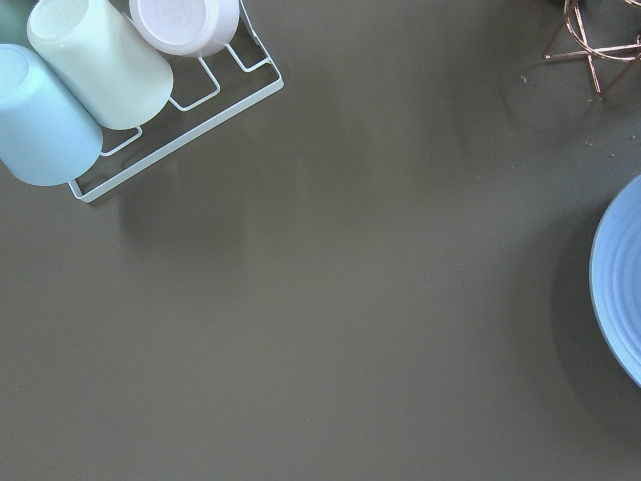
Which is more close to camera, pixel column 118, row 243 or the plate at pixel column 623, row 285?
plate at pixel column 623, row 285
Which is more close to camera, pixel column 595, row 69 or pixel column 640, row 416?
pixel column 640, row 416
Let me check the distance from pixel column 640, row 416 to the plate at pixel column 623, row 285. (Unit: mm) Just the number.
105
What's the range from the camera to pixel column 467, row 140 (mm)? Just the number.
427
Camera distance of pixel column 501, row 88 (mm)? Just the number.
434
